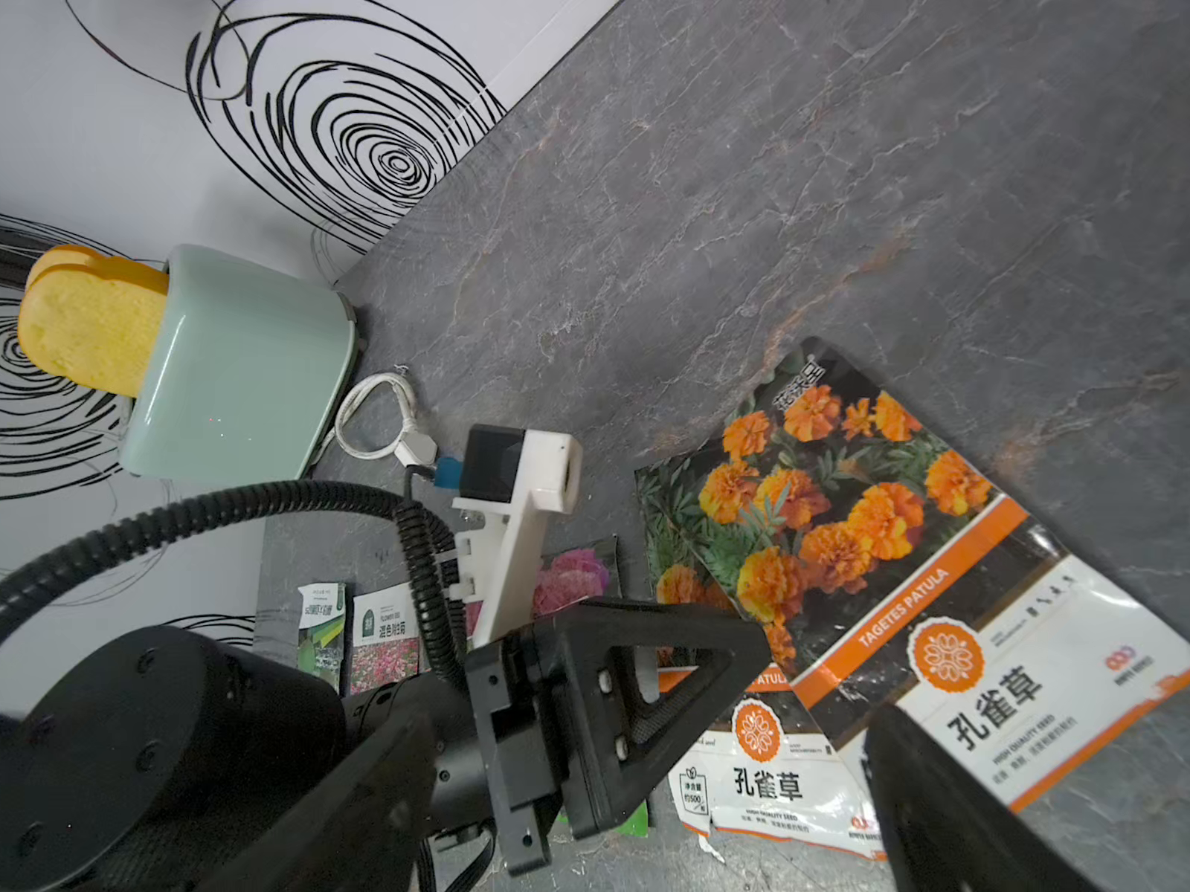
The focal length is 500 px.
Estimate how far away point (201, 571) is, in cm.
69.1
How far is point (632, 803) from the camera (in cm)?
16.3
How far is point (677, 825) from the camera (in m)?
0.25
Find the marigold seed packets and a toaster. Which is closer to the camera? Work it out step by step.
Marigold seed packets: at (920, 556), depth ≈ 20.2 cm
Toaster: at (239, 370), depth ≈ 49.4 cm
Depths: 20.2 < 49.4
Closer: marigold seed packets
